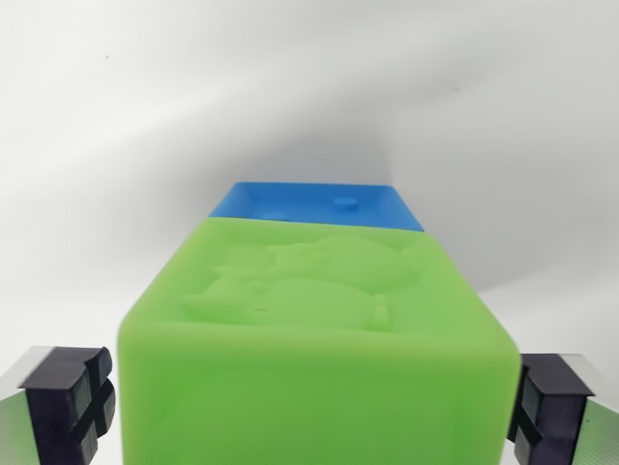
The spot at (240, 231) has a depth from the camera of 9.8 centimeters.
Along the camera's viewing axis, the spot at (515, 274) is 17.6 centimeters out.
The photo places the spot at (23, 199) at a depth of 16.9 centimeters.
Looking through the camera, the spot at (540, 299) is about 17.9 centimeters away.
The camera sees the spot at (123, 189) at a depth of 16.8 centimeters.
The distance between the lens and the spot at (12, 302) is 18.1 centimeters.
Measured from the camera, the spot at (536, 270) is 17.5 centimeters away.
